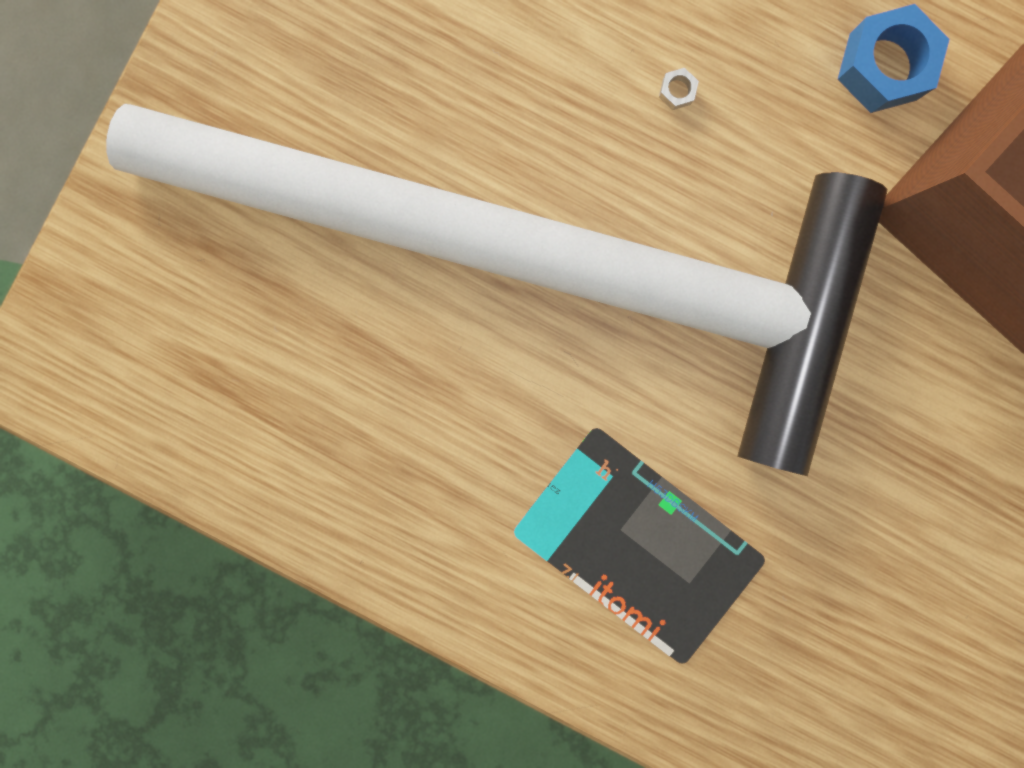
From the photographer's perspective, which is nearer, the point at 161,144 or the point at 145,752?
the point at 161,144

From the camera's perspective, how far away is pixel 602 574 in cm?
35.7

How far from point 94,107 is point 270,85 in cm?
55.0

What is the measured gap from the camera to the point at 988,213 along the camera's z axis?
28.9cm

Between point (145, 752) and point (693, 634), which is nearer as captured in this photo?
point (693, 634)

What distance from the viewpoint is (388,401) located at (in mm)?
356

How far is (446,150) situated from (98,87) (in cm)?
58.5

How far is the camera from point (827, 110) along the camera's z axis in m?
0.354

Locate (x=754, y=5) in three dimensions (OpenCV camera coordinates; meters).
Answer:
(0.094, -0.147, 0.354)

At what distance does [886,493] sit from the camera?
357 mm

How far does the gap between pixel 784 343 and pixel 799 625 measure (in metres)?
0.113

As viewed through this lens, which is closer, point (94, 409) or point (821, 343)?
point (821, 343)

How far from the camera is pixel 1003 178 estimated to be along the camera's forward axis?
352mm

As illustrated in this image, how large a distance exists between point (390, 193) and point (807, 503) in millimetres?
200

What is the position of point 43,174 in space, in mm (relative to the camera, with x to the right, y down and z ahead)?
(-406, -182, 788)

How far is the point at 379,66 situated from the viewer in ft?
1.161

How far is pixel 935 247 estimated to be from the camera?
33.6 cm
